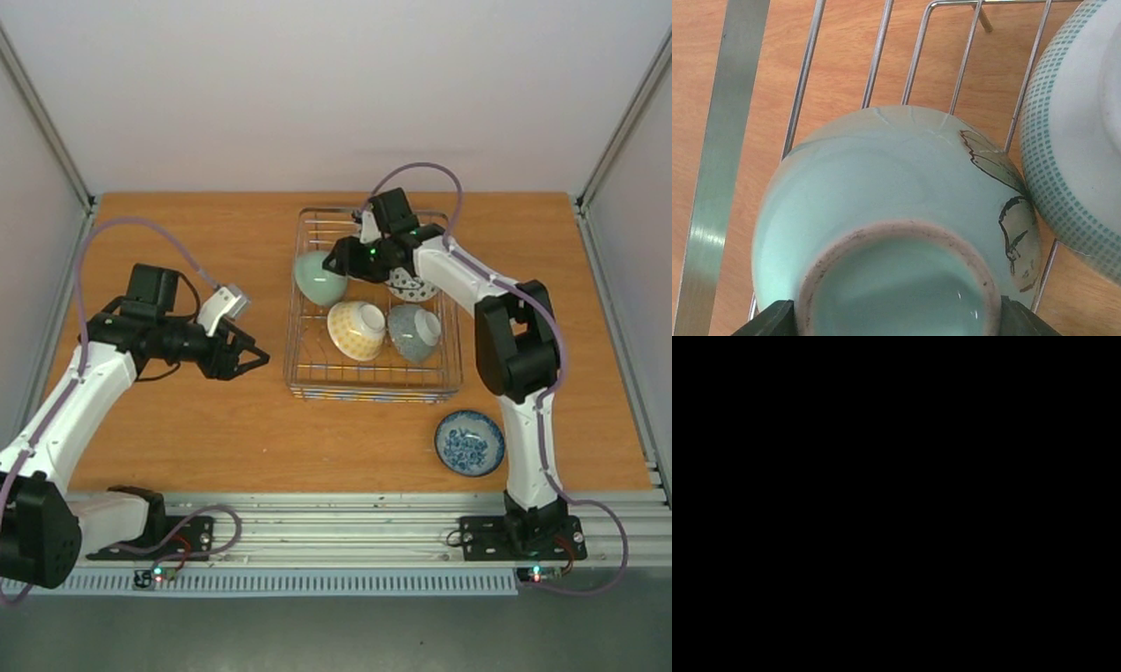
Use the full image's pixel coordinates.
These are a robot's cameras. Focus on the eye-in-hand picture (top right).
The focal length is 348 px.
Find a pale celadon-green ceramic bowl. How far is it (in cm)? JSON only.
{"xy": [881, 209], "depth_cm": 8.7}
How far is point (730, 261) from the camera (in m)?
0.319
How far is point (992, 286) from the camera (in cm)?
8.4
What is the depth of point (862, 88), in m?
0.227
